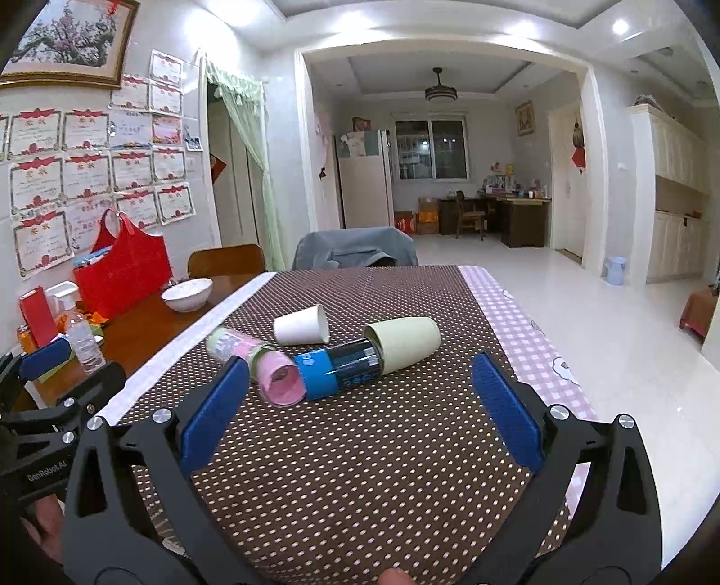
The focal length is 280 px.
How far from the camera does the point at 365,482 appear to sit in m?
0.227

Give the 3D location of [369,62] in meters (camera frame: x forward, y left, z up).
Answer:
(2.783, -0.104, 2.785)

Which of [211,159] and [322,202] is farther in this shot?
[322,202]

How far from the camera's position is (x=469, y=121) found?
4.223 m

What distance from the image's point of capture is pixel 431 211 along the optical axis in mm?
4754

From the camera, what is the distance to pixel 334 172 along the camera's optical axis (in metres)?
3.568

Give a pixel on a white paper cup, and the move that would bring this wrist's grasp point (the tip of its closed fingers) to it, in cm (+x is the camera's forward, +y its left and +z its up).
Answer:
(302, 324), offset (33.5, 10.1, -4.1)

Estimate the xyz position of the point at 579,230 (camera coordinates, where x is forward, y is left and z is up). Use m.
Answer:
(2.850, -2.938, 0.651)

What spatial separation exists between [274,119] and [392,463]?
2.690 m

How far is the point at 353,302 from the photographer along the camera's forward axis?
2.141 ft

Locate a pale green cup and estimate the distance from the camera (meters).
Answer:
(409, 344), 0.378 meters

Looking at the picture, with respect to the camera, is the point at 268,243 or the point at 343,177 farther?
the point at 343,177

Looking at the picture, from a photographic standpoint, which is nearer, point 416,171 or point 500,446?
point 500,446

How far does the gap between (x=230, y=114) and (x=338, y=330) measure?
76.55 inches

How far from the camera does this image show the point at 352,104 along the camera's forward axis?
4258 mm

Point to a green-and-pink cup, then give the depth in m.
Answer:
[259,365], 0.363 m

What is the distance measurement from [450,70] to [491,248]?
8.735 feet

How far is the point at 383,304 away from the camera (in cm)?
62.6

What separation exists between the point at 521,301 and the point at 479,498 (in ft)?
7.274

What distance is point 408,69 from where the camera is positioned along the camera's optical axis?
306.2 cm
